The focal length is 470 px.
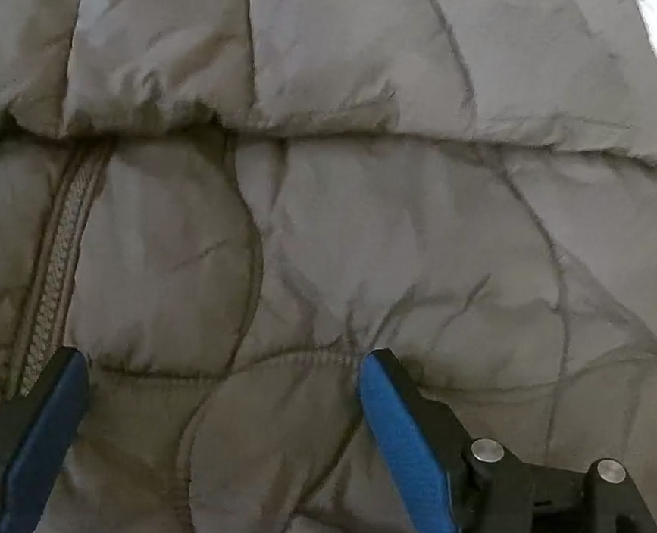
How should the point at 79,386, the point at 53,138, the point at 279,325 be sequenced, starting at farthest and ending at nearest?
the point at 53,138 → the point at 279,325 → the point at 79,386

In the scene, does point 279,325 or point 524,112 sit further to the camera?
point 524,112

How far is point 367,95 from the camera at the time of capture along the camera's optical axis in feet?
0.444

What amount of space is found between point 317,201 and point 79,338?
7.1 cm

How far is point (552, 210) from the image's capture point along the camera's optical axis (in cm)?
12.5

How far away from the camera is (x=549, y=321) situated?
11.0 cm

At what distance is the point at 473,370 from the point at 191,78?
116 mm

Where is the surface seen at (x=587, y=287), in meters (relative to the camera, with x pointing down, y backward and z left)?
(0.007, -0.115, -0.072)

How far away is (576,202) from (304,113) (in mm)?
87

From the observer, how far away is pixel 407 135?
0.444 feet

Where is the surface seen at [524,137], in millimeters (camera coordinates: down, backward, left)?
(-38, -133, -63)

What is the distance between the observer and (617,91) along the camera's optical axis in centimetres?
13.0

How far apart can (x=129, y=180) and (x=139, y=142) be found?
17 mm

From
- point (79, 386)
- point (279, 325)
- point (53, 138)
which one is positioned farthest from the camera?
point (53, 138)

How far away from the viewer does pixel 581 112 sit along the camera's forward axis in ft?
0.440

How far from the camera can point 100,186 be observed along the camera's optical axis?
0.124m

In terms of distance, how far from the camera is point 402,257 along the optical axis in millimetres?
117

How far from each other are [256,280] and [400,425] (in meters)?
0.052

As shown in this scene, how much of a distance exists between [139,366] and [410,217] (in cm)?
7.8

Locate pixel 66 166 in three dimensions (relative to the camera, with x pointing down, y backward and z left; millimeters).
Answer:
(-32, -128, 82)

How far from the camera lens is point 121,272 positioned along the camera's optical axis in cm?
11.1

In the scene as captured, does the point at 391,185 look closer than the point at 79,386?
No

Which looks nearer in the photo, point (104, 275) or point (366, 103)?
point (104, 275)
